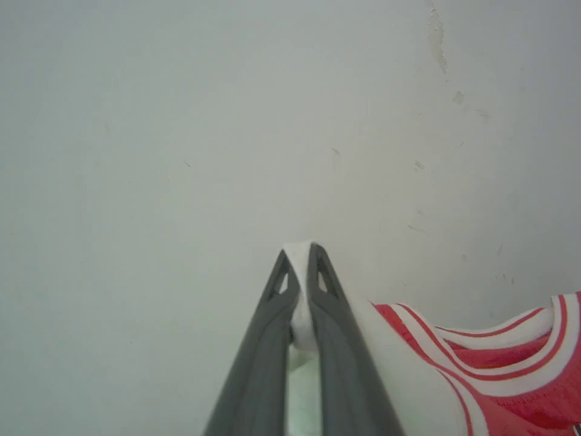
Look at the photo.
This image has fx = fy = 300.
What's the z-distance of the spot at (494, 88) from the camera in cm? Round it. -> 37 cm
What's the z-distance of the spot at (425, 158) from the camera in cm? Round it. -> 39 cm
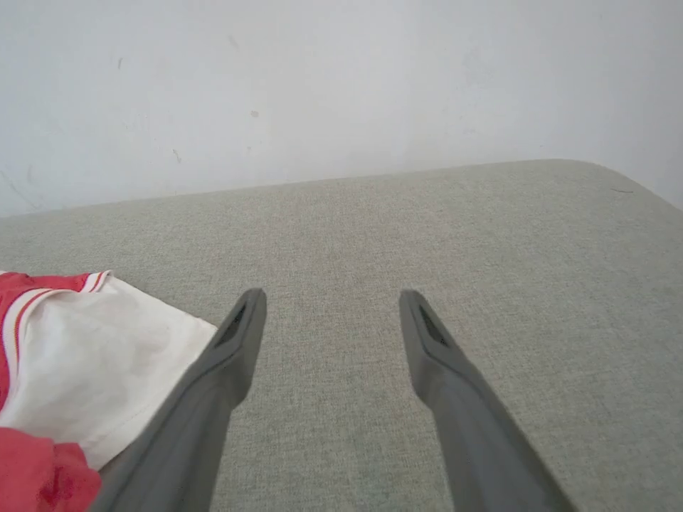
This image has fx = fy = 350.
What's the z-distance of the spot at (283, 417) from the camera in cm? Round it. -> 18 cm
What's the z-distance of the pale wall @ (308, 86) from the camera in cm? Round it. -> 47 cm
